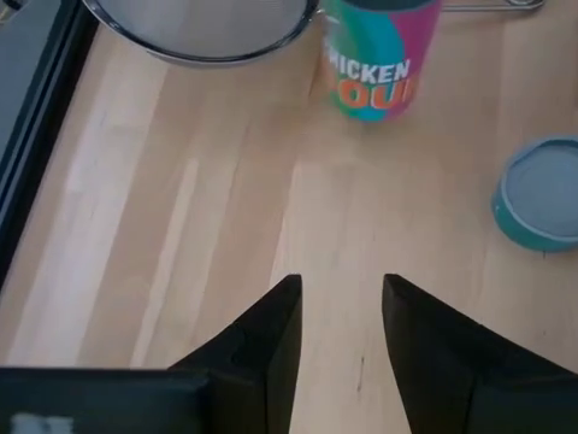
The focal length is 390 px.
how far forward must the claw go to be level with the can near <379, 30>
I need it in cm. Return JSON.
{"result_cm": 11.4}
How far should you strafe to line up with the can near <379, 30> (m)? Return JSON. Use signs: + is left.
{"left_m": -0.027}
